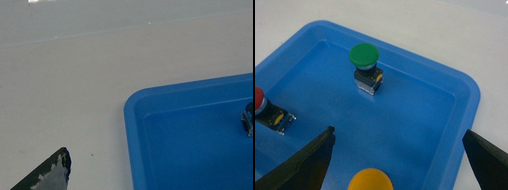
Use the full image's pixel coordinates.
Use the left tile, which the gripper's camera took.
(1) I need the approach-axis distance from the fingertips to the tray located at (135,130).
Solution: roughly 165 millimetres
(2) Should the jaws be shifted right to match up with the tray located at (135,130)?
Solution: no
